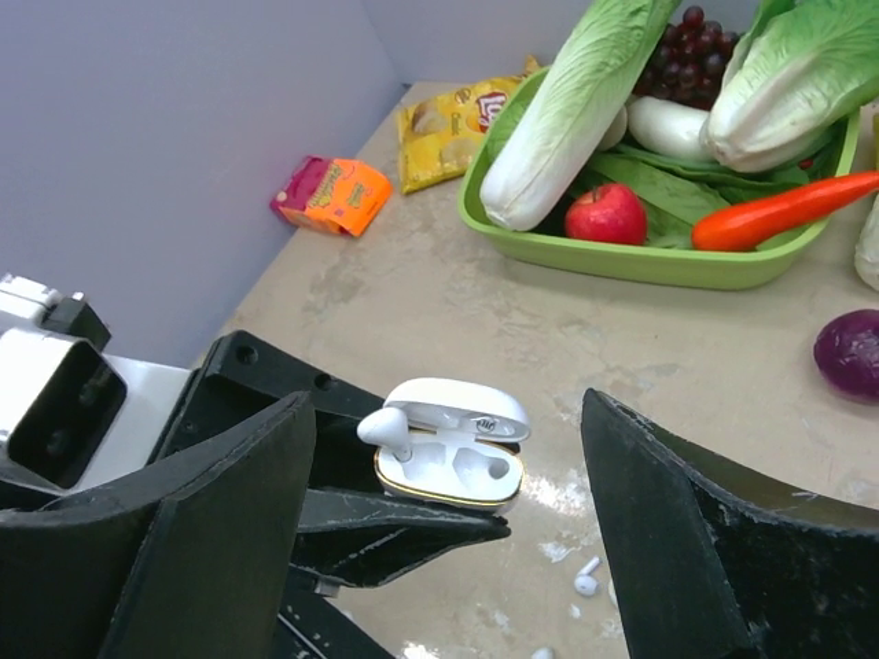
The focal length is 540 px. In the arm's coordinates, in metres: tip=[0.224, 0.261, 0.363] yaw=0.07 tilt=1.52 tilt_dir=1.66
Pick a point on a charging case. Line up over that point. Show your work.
Charging case: pixel (462, 422)
Spot straight below the gripper: (506, 476)
Gap right in the picture ≈ -0.011 m
Gap up in the picture ≈ 0.017 m
Picture right, in the arm's axes = (cos(yaw), sin(yaw)) = (cos(0.07), sin(0.07)) = (0.998, 0.070)
Picture up, in the arm's axes = (-sin(yaw), cos(yaw)) = (-0.070, 0.998)
Move = gap right × picture right + gap up × picture up = -0.011 × (0.998, 0.070) + 0.017 × (-0.070, 0.998) = (-0.012, 0.016) m
Goal = tip + move = (0.224, 0.261) + (-0.012, 0.016) = (0.212, 0.277) m
Length of the move = √((-0.012)² + 0.016²) = 0.02000 m
Lined up to begin with (within 0.02 m)? 0.02000 ≥ 0.02, so no
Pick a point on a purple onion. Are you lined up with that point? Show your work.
Purple onion: pixel (846, 343)
Spot straight below the gripper: (506, 476)
Gap right in the picture ≈ 0.203 m
Gap up in the picture ≈ 0.161 m
Picture right, in the arm's axes = (cos(yaw), sin(yaw)) = (cos(0.07), sin(0.07)) = (0.998, 0.070)
Picture up, in the arm's axes = (-sin(yaw), cos(yaw)) = (-0.070, 0.998)
Move = gap right × picture right + gap up × picture up = 0.203 × (0.998, 0.070) + 0.161 × (-0.070, 0.998) = (0.191, 0.175) m
Goal = tip + move = (0.224, 0.261) + (0.191, 0.175) = (0.415, 0.436) m
Length of the move = √(0.191² + 0.175²) = 0.259 m
Lined up (within 0.02 m)? 0.259 ≥ 0.02, so no
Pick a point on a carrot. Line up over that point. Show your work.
Carrot: pixel (736, 227)
Spot straight below the gripper: (506, 476)
Gap right in the picture ≈ 0.158 m
Gap up in the picture ≈ 0.270 m
Picture right, in the arm's axes = (cos(yaw), sin(yaw)) = (cos(0.07), sin(0.07)) = (0.998, 0.070)
Picture up, in the arm's axes = (-sin(yaw), cos(yaw)) = (-0.070, 0.998)
Move = gap right × picture right + gap up × picture up = 0.158 × (0.998, 0.070) + 0.270 × (-0.070, 0.998) = (0.139, 0.281) m
Goal = tip + move = (0.224, 0.261) + (0.139, 0.281) = (0.363, 0.542) m
Length of the move = √(0.139² + 0.281²) = 0.313 m
Lined up to begin with (within 0.02 m)? 0.313 ≥ 0.02, so no
